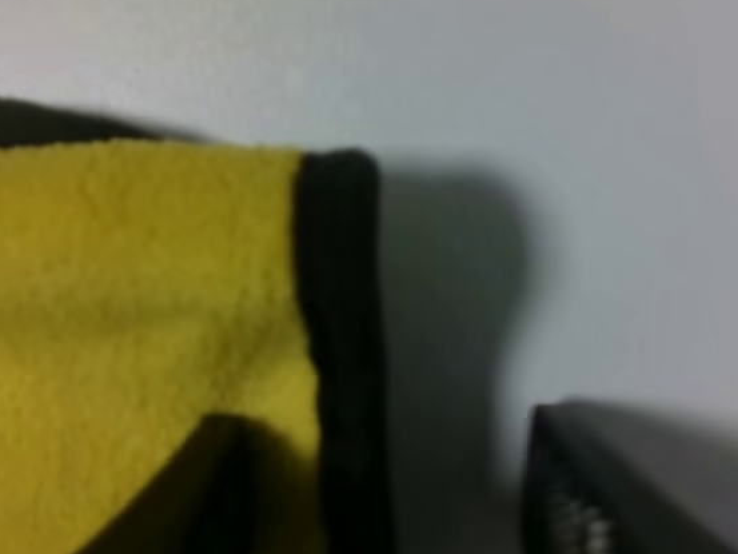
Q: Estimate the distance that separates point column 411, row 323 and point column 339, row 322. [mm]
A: 16 millimeters
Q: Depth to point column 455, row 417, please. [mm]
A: 117 millimeters
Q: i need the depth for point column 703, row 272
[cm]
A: 11.0 centimeters
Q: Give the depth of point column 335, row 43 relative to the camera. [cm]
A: 11.2 centimeters
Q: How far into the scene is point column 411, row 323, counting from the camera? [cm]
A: 11.7 centimeters
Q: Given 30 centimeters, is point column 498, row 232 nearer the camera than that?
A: yes
